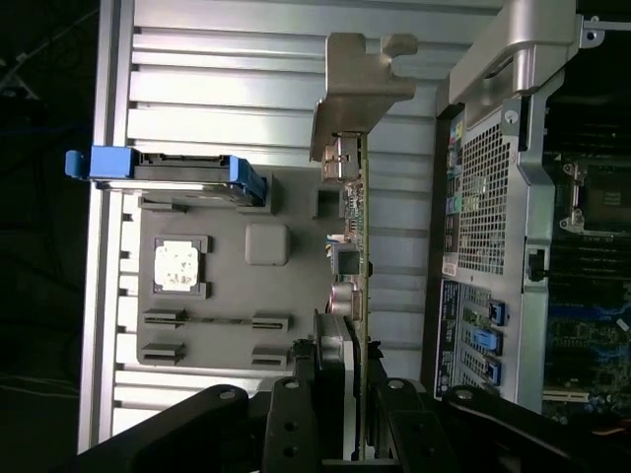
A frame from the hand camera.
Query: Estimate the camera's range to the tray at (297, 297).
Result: That's 0.407 metres.
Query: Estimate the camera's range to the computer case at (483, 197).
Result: That's 0.306 metres.
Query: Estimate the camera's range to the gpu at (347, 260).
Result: That's 0.144 metres.
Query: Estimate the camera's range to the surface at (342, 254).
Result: That's 0.146 metres.
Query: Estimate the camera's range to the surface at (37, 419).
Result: That's 1.281 metres.
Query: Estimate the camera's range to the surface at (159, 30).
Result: That's 0.412 metres.
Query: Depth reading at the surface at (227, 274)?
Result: Looks like 0.406 metres.
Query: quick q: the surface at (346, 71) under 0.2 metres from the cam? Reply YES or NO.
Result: YES
